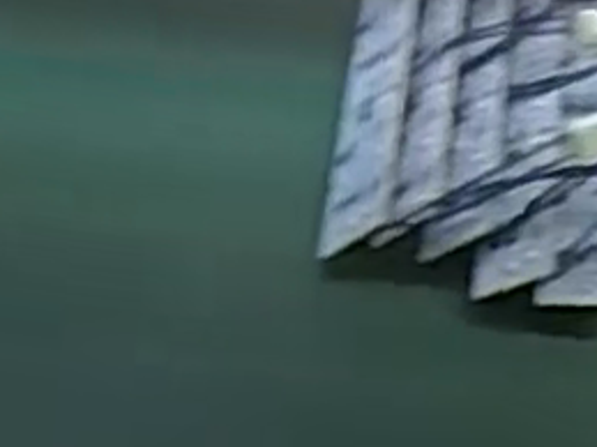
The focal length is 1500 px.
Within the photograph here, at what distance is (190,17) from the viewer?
0.582 metres

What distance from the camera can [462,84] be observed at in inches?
18.45

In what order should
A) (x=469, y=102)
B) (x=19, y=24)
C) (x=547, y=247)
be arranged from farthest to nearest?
(x=19, y=24)
(x=469, y=102)
(x=547, y=247)

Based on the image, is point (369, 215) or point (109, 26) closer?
point (369, 215)

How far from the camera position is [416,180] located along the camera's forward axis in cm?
43.7

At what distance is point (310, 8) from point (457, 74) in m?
0.128

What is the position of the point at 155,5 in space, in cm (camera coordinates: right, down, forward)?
(-5.5, -8.4, 58.2)

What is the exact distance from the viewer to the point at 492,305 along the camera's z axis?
0.424 metres

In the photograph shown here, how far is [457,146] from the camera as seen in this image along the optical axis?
449 millimetres

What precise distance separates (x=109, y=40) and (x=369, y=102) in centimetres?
14.2

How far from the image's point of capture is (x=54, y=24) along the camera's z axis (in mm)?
571

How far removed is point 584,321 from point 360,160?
8.4 cm

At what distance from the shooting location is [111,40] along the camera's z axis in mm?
573

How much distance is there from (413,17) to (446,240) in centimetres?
9.5

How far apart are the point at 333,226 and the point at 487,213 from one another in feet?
0.148

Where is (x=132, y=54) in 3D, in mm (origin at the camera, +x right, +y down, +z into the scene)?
(-63, -64, 571)

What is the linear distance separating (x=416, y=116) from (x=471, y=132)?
0.018m

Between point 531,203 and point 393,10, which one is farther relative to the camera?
point 393,10

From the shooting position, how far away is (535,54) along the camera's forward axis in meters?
0.480

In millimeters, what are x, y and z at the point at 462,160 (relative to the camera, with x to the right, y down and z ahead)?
(49, -19, 445)

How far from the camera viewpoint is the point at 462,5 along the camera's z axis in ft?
1.631

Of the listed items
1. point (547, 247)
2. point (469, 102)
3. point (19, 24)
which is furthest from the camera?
point (19, 24)

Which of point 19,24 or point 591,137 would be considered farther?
point 19,24
